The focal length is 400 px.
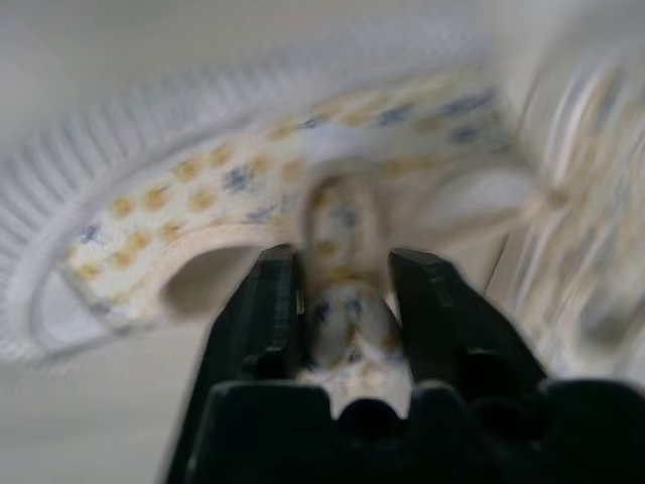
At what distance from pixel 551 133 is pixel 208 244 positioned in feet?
0.468

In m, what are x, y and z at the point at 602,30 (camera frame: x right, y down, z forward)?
(0.119, -0.088, 0.163)

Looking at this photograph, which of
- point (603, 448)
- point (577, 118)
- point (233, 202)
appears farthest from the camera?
point (577, 118)

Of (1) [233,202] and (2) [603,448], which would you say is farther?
(1) [233,202]

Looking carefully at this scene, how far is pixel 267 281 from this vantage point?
79 millimetres

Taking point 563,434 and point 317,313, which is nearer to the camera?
point 563,434

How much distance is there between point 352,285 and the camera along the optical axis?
0.297 ft

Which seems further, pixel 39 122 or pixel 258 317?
pixel 39 122

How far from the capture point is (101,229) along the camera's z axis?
0.121 metres

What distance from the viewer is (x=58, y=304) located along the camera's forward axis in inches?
5.12

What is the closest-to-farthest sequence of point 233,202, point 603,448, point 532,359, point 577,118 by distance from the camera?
1. point 603,448
2. point 532,359
3. point 233,202
4. point 577,118

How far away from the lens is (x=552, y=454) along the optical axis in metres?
0.047

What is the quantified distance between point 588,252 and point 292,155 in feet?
0.495

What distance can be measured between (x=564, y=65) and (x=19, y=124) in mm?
200

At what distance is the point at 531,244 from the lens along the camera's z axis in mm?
170

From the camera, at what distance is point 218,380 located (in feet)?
0.205

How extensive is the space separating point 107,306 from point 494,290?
6.06 inches

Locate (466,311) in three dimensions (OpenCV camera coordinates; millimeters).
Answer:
(27, 13, 72)

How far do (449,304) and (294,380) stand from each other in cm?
3.1

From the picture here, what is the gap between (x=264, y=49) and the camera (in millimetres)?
122

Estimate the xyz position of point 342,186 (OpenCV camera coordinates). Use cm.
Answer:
(0.7, -1.5, 10.8)

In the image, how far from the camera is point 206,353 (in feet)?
0.217
